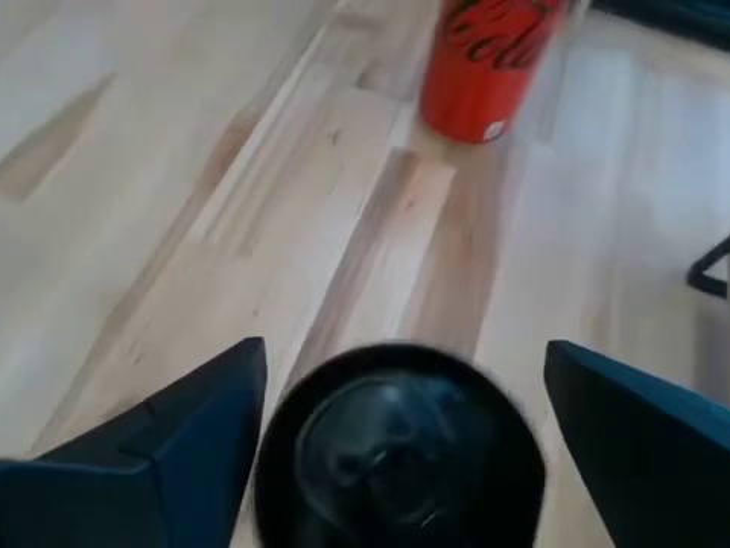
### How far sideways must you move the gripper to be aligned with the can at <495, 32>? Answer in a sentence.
Laterally, the can at <495, 32> lies away from the gripper tips by 2.1 inches to the right.

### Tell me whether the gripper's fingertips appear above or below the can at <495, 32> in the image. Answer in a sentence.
In the image, the gripper's fingertips are below the can at <495, 32>.

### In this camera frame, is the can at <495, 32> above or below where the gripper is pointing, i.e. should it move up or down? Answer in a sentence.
Aiming the end effector at the can at <495, 32> requires, in the camera image, a move up.

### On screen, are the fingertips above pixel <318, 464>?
Yes.

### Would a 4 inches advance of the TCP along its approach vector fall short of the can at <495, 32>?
Yes.

